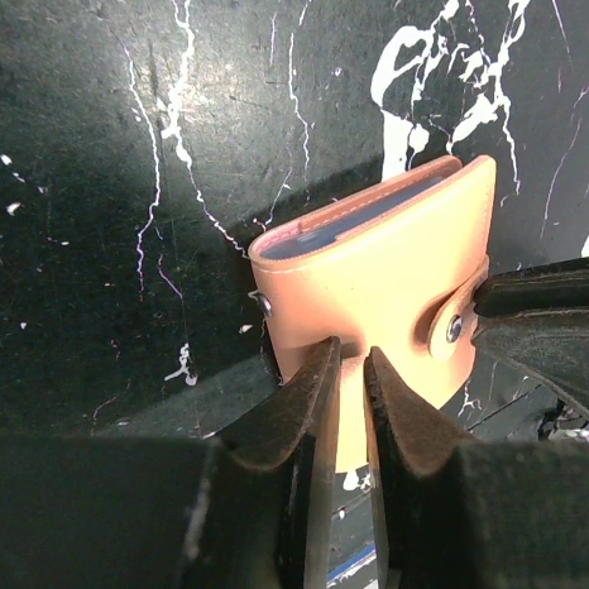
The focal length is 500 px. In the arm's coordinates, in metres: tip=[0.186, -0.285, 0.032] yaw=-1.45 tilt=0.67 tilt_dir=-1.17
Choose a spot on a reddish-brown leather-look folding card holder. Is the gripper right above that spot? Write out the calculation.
Reddish-brown leather-look folding card holder: at (381, 269)
Where the gripper would land: (350, 352)
Gap right in the image ~ 0.009 m
Gap up in the image ~ 0.028 m
Image right, in the arm's axes = (cos(yaw), sin(yaw)) = (cos(-1.45), sin(-1.45)) = (0.121, -0.993)
Image up, in the arm's axes = (-sin(yaw), cos(yaw)) = (0.993, 0.121)
Move = gap right * image right + gap up * image up = 0.009 * (0.121, -0.993) + 0.028 * (0.993, 0.121) = (0.029, -0.006) m
Goal = tip + move = (0.186, -0.285) + (0.029, -0.006) = (0.215, -0.291) m
Length of the move = sqrt(0.029**2 + (-0.006)**2) = 0.030 m
Lined up (within 0.02 m)? 0.030 >= 0.02, so no
